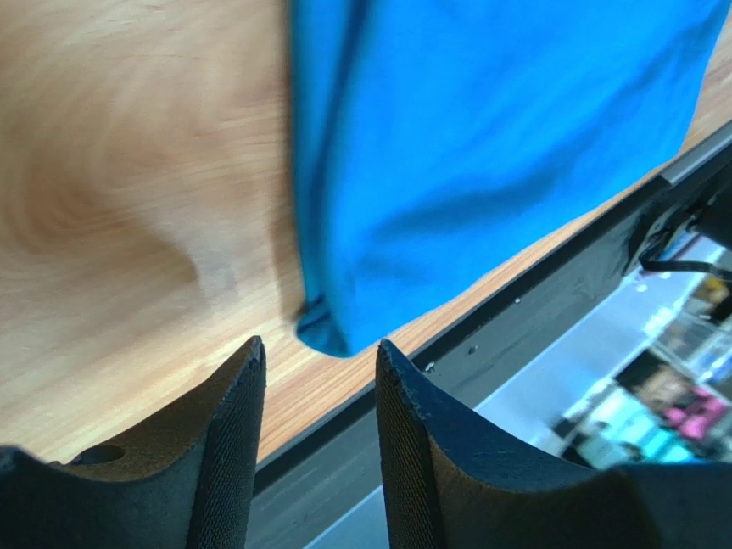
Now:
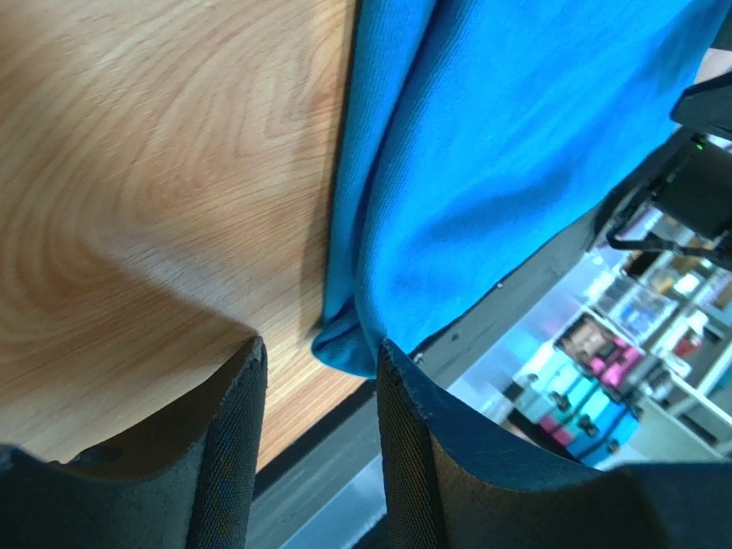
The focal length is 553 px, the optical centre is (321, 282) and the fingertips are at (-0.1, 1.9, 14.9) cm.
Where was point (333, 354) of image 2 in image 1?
[314, 335]
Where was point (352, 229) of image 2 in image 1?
[308, 215]
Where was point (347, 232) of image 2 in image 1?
[305, 217]
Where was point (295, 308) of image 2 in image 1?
[274, 289]
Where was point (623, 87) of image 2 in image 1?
[618, 90]
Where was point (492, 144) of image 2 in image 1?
[455, 140]
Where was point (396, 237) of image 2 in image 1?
[355, 220]
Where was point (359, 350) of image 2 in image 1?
[333, 330]
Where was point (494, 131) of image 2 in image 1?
[455, 127]
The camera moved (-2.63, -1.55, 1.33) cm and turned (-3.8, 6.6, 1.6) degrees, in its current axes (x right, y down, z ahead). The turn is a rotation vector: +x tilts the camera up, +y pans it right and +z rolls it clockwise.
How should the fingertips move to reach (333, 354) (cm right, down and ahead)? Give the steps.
In image 1: (314, 335)
Lens distortion: small
Without the rotation = (314, 335) rotated by (3.8, -6.6, -1.6) degrees = (251, 299)
Disparity in x = 251 - 333 = -82 px
Pixels from centre = 251 - 321 = -70 px
Depth = (focal length × move right - pixels from centre × move ahead) / disparity = (553 × (-2.63) - (-70) × 1.33) / (-82) = (-1454.39 - (-93.1)) / (-82) = -1361.29 / (-82) = 16.6 cm
Right of the camera = (x - centre x) × depth / focal length = (333 - 321) × 16.6 / 553 = 0.4 cm
Down from the camera = (y - centre y) × depth / focal length = (354 - 282) × 16.6 / 553 = 2.2 cm
From the fingertips = (right, down, depth) - fingertips = (0.4, 2.2, 16.6) - (-0.1, 1.9, 14.9) = (0.5, 0.3, 1.7) cm
Between the fingers? maybe
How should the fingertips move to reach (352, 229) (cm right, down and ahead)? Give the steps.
In image 1: (308, 215)
Lens distortion: small
Without the rotation = (308, 215) rotated by (3.8, -6.6, -1.6) degrees = (241, 178)
Disparity in x = 241 - 352 = -111 px
Pixels from centre = 241 - 321 = -80 px
Depth = (focal length × move right - pixels from centre × move ahead) / disparity = (553 × (-2.63) - (-80) × 1.33) / (-111) = (-1454.39 - (-106.4)) / (-111) = -1347.99 / (-111) = 12.1 cm
Right of the camera = (x - centre x) × depth / focal length = (352 - 321) × 12.1 / 553 = 0.7 cm
Down from the camera = (y - centre y) × depth / focal length = (229 - 282) × 12.1 / 553 = -1.2 cm
From the fingertips = (right, down, depth) - fingertips = (0.7, -1.2, 12.1) - (-0.1, 1.9, 14.9) = (0.8, -3.1, -2.8) cm
Between the fingers? no
